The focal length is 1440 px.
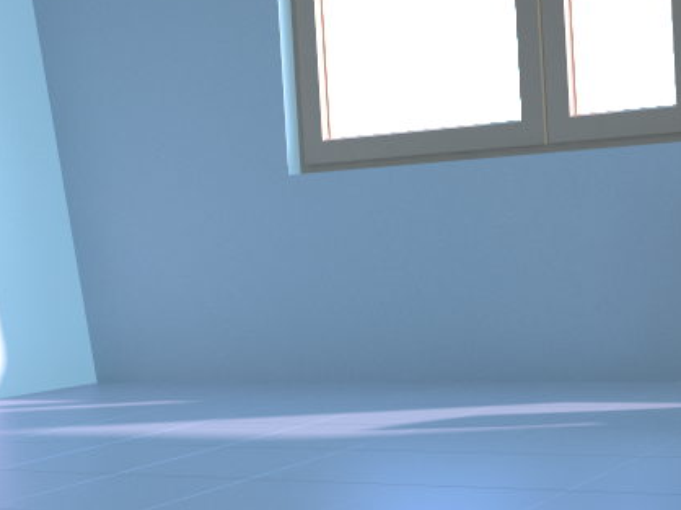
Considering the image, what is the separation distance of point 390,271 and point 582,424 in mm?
1419

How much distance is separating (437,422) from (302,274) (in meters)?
1.39

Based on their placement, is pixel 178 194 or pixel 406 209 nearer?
pixel 406 209

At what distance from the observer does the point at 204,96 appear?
16.9ft

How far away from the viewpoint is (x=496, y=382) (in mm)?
4580

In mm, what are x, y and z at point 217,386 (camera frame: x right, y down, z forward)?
(-422, 455, 4993)

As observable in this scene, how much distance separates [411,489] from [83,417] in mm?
1808

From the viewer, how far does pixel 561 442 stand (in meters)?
3.20

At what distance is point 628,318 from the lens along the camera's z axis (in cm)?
435

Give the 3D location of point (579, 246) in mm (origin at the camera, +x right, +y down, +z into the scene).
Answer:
(736, -25, 4423)

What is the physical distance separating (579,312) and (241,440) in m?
1.34

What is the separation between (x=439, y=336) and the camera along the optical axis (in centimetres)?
469

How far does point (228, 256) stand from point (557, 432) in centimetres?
202

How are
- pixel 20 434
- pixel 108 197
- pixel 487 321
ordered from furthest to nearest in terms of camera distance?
pixel 108 197
pixel 487 321
pixel 20 434

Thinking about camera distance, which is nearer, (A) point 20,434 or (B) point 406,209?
(A) point 20,434

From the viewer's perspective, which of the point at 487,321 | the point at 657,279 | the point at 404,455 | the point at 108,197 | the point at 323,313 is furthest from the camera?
the point at 108,197

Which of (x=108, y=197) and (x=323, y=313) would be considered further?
(x=108, y=197)

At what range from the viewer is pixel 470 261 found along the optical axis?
4.62 meters

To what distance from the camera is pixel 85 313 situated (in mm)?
5468

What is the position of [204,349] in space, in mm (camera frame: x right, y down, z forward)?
(-484, 339, 5185)

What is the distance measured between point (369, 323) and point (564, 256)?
0.74 m

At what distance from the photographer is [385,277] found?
4786 mm

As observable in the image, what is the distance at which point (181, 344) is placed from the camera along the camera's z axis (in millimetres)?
5236
